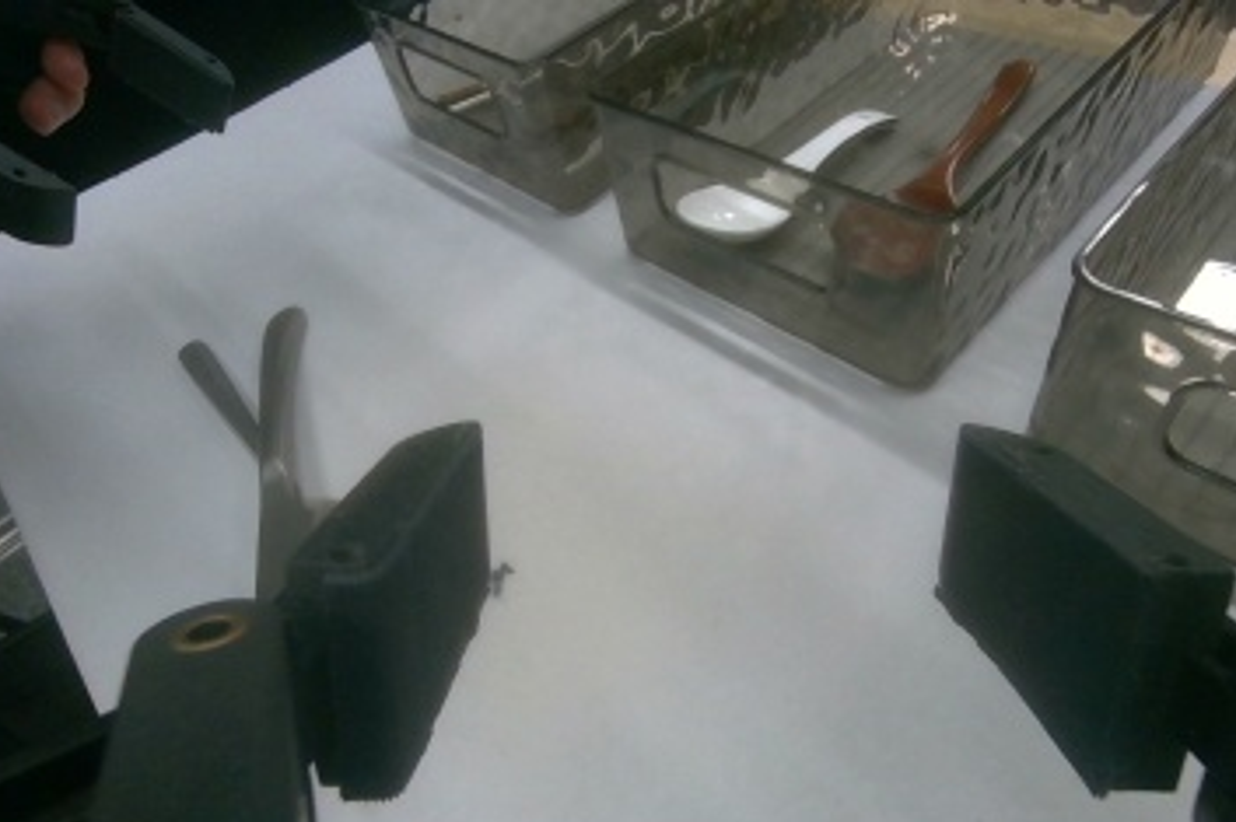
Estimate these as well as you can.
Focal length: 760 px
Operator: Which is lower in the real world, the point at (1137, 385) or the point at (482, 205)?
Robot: The point at (482, 205)
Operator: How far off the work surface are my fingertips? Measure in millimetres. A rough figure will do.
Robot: 125 millimeters
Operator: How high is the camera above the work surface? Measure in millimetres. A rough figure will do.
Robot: 217 millimeters
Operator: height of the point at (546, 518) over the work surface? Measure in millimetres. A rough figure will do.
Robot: 0 millimeters
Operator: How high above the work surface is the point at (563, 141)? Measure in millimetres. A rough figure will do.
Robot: 37 millimeters
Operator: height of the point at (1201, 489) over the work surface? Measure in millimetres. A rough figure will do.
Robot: 27 millimeters
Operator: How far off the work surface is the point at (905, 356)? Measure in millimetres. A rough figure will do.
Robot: 19 millimeters
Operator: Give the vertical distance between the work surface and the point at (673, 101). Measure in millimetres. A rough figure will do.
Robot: 51 millimeters
